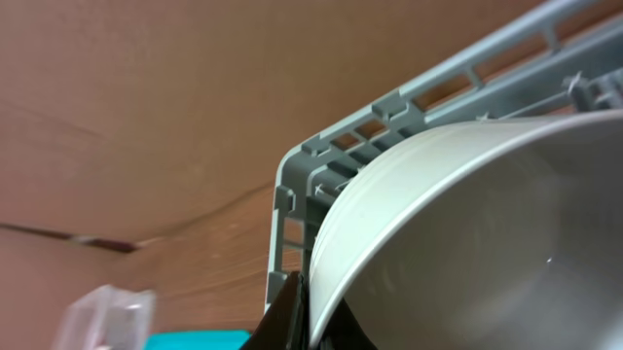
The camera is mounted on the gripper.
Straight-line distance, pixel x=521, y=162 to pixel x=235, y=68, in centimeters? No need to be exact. approx. 29 cm
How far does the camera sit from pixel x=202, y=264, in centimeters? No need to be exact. approx. 62 cm
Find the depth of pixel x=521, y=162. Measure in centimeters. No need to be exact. approx. 11 cm
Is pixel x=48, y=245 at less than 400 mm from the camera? nope
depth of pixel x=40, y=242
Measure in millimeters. approx. 1010 mm
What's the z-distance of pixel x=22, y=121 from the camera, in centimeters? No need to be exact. approx. 42 cm
